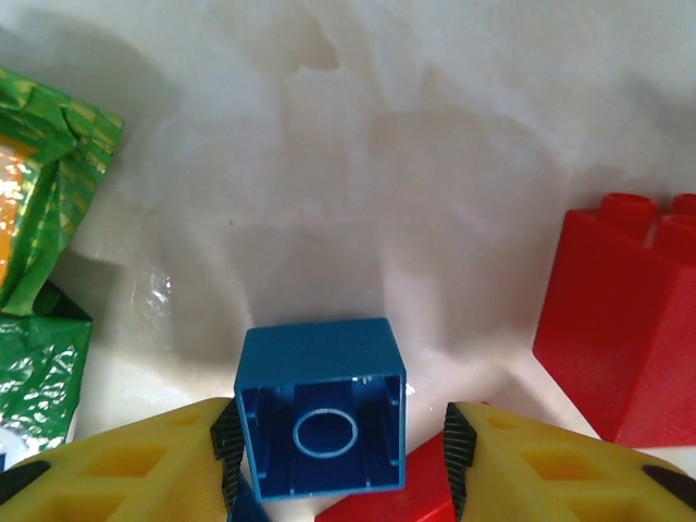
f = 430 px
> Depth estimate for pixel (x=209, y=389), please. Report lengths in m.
0.106 m
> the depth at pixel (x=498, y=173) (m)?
0.089 m
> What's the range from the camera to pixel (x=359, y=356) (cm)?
8.7 cm
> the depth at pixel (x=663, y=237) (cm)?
7.2 cm
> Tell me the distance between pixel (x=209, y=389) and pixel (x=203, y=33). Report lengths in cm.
7.9 cm
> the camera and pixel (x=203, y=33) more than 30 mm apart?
yep
